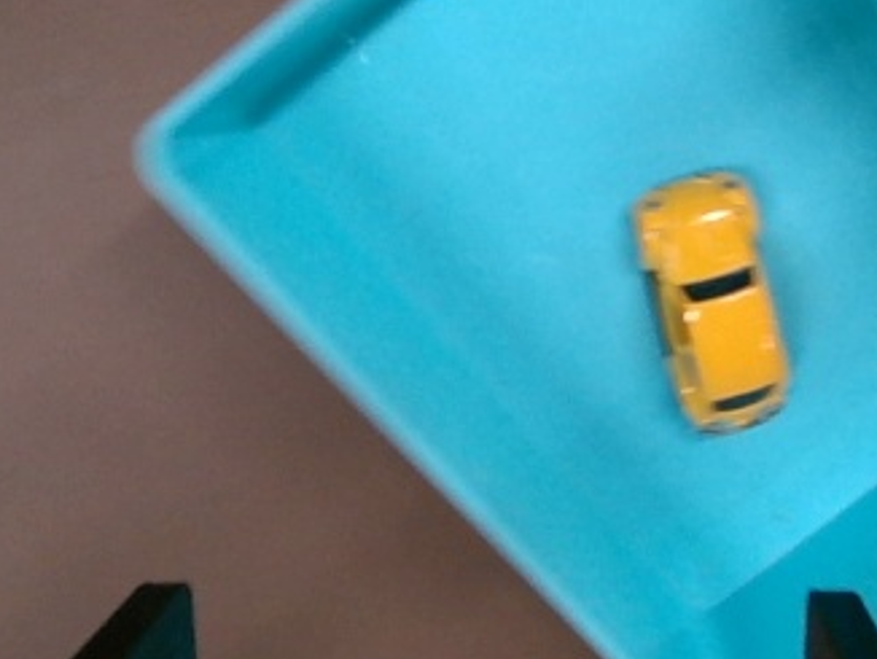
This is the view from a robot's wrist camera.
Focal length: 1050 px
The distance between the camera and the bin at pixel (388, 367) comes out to 35.4 cm.
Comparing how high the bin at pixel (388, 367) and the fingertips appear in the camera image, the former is higher.
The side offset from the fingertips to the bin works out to 5.2 cm to the left.
